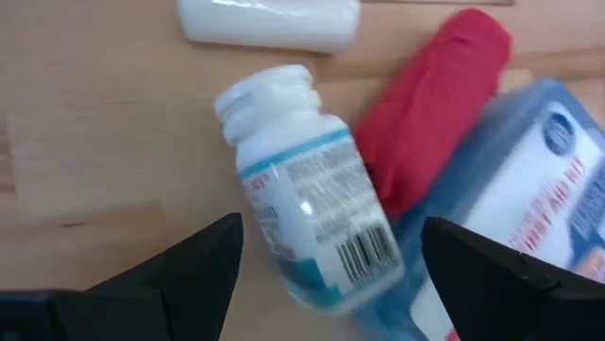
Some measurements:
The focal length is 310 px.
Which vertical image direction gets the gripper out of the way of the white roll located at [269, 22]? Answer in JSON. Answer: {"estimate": "down"}
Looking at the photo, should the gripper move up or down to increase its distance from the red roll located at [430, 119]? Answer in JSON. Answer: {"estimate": "down"}
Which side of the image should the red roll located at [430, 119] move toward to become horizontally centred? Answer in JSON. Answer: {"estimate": "left"}
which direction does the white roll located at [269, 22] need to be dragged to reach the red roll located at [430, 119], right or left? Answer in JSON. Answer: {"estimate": "right"}
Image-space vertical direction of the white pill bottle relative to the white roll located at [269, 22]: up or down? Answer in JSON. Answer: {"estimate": "down"}
